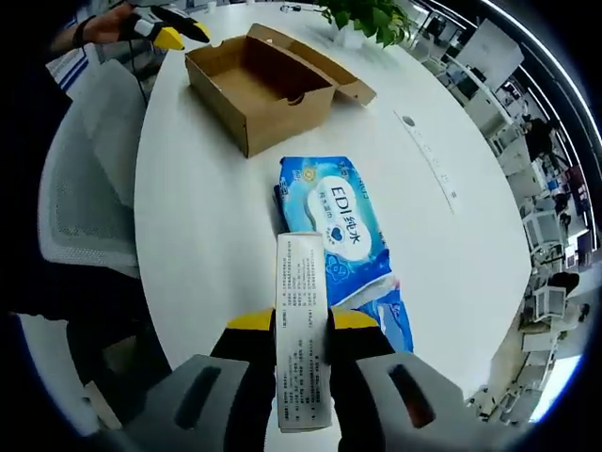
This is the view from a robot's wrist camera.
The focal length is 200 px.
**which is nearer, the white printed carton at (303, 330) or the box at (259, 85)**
the white printed carton

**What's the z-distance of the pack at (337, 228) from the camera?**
about 22.4 cm

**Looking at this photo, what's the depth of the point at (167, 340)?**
about 18.2 cm

